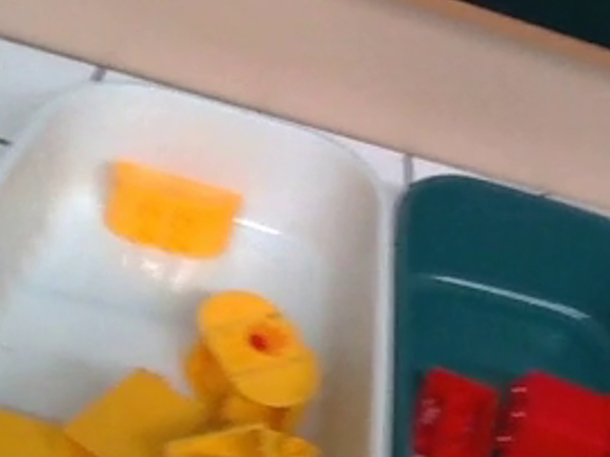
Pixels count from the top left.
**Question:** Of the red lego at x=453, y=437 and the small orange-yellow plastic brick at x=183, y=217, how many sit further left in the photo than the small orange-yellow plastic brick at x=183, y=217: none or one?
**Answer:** none

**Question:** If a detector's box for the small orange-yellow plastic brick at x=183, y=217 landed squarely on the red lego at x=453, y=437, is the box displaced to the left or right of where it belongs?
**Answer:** right

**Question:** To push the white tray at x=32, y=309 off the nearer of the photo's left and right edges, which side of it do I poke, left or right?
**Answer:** right

